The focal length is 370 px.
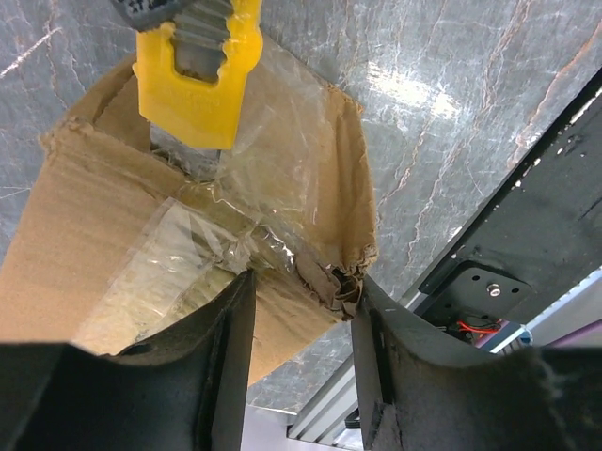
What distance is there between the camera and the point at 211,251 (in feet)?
0.457

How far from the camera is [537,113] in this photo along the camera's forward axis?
224mm

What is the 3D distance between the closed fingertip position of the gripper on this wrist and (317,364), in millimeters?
302

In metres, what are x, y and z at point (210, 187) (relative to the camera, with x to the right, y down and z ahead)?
(-0.034, -0.014, 0.128)

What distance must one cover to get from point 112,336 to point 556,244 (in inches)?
12.22

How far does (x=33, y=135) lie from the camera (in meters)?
0.246

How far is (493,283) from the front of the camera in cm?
30.7

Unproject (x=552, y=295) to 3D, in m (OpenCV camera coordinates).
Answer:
(0.218, 0.061, 0.324)

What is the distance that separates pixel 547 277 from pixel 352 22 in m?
0.262

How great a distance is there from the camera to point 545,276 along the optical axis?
1.014 feet

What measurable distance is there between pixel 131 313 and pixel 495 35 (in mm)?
231

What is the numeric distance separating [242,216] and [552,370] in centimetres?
11.1

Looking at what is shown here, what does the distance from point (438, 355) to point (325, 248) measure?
76 millimetres

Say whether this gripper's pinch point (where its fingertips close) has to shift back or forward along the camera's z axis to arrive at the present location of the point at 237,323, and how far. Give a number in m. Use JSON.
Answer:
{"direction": "back", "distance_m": 0.048}

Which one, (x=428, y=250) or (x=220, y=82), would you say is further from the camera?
(x=428, y=250)

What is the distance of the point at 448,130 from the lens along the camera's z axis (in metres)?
0.234

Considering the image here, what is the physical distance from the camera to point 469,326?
0.342 m

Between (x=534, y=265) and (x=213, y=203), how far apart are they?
0.929 feet

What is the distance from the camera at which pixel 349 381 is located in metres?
0.434

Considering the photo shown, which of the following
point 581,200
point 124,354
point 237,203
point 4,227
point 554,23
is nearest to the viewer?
point 124,354

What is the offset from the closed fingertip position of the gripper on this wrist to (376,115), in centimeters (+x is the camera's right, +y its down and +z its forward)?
(4.5, -8.8, 8.0)

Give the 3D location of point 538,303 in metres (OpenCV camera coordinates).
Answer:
(0.211, 0.070, 0.332)

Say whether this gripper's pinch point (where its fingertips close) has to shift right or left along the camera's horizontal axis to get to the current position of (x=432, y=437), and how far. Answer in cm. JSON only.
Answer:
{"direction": "right", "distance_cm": 2.0}

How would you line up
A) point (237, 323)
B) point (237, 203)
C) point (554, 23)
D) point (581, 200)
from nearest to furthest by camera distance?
point (237, 323)
point (237, 203)
point (554, 23)
point (581, 200)

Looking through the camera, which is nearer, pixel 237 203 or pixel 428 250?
pixel 237 203

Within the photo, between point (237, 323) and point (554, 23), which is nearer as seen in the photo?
point (237, 323)

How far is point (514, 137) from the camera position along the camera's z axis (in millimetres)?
235
